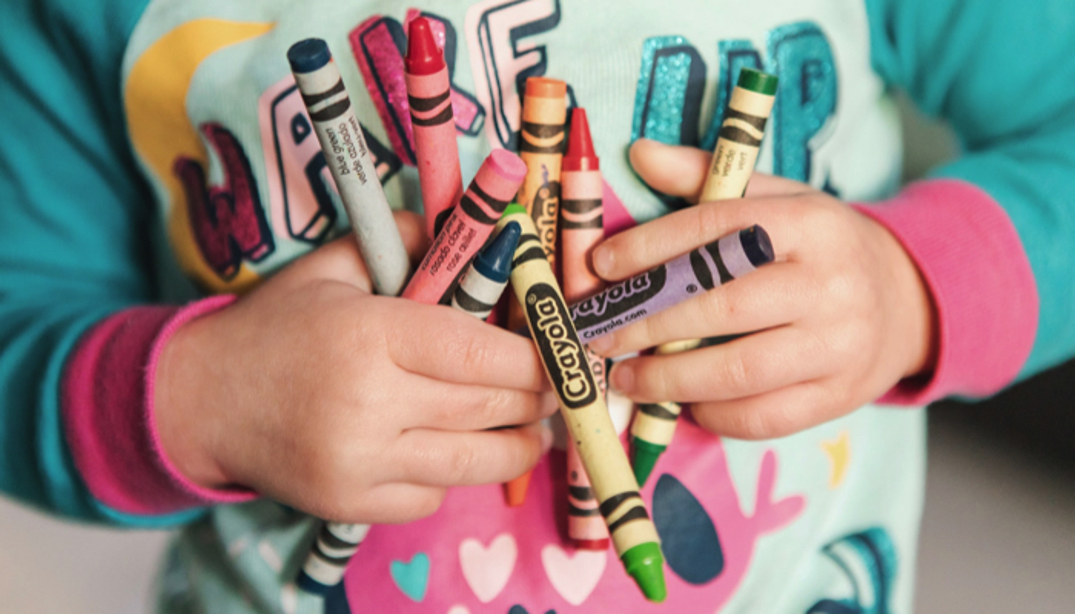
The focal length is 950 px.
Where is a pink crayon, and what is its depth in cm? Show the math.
Position in the image: (432, 125)
Endpoints: (420, 17), (435, 235)
Span in the image = sqrt((435 - 420)**2 + (235 - 17)**2) = 219 px
True span ~ 4.5 cm
Depth = focal length * true span / span in the image = 950 * 4.5 / 219 = 19.5 cm
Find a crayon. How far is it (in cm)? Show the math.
Position in the image: (576, 289)
Endpoints: (579, 108), (585, 547)
Span in the image = sqrt((585 - 579)**2 + (547 - 108)**2) = 439 px
True span ~ 10.0 cm
Depth = focal length * true span / span in the image = 950 * 10.0 / 439 = 21.6 cm
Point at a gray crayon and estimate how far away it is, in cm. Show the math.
Position in the image: (349, 165)
Endpoints: (303, 42), (398, 293)
Span in the image = sqrt((398 - 303)**2 + (293 - 42)**2) = 268 px
True span ~ 5.4 cm
Depth = focal length * true span / span in the image = 950 * 5.4 / 268 = 19.1 cm
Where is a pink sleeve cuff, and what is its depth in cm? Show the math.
Position in the image: (965, 287)
Endpoints: (942, 180), (986, 395)
Span in the image = sqrt((986 - 942)**2 + (395 - 180)**2) = 219 px
True span ~ 5.9 cm
Depth = focal length * true span / span in the image = 950 * 5.9 / 219 = 25.6 cm
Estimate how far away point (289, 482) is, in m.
0.215
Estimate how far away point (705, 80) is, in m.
0.238
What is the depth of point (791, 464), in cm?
25.9
